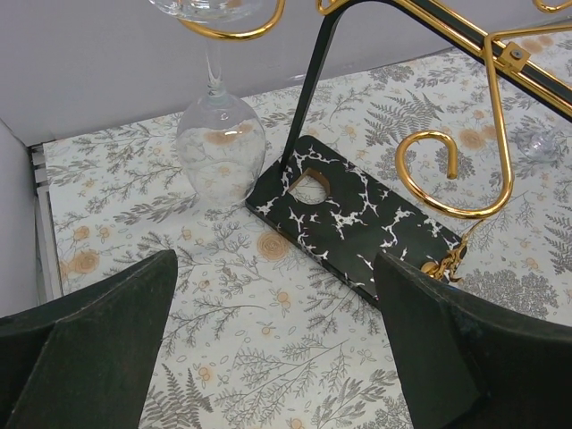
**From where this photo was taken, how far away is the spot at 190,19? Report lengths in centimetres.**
About 17.7 centimetres.

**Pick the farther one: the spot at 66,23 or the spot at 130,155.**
The spot at 130,155.

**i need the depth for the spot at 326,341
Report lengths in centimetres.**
About 39.2 centimetres.

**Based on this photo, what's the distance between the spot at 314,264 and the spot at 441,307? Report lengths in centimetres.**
About 34.2 centimetres.

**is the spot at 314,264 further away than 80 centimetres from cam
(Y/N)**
N.

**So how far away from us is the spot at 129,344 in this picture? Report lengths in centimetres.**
About 10.2 centimetres.

